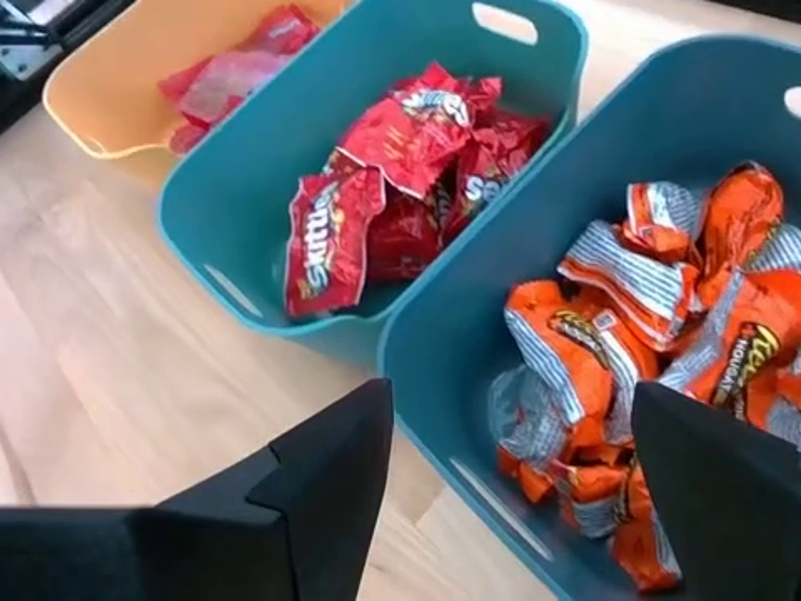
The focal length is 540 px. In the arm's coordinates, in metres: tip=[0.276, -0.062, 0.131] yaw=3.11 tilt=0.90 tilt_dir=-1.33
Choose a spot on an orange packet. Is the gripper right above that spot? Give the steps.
Orange packet: pixel (746, 202)
Where the gripper would land: (586, 486)
Offset right in the image ≈ 0.077 m
Offset up in the image ≈ 0.109 m
Image right, in the arm's axes = (cos(yaw), sin(yaw)) = (cos(3.11), sin(3.11)) = (-1.000, 0.032)
Image up, in the arm's axes = (-sin(yaw), cos(yaw)) = (-0.032, -1.000)
Move = offset right · image right + offset up · image up = 0.077 · (-1.000, 0.032) + 0.109 · (-0.032, -1.000) = (-0.080, -0.107) m
Target = tip + move = (0.276, -0.062) + (-0.080, -0.107) = (0.196, -0.169) m
Distance to move = √((-0.080)² + (-0.107)²) = 0.134 m
Lined up (within 0.02 m)? 0.134 ≥ 0.02, so no
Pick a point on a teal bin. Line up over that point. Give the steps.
Teal bin: pixel (234, 181)
Where the gripper would land: (586, 486)
Offset right in the image ≈ -0.171 m
Offset up in the image ≈ 0.165 m
Image right, in the arm's axes = (cos(yaw), sin(yaw)) = (cos(3.11), sin(3.11)) = (-1.000, 0.032)
Image up, in the arm's axes = (-sin(yaw), cos(yaw)) = (-0.032, -1.000)
Move = offset right · image right + offset up · image up = -0.171 · (-1.000, 0.032) + 0.165 · (-0.032, -1.000) = (0.166, -0.170) m
Target = tip + move = (0.276, -0.062) + (0.166, -0.170) = (0.442, -0.232) m
Distance to move = √(0.166² + (-0.170)²) = 0.238 m
Lined up before the move (within 0.02 m)? 0.238 ≥ 0.02, so no
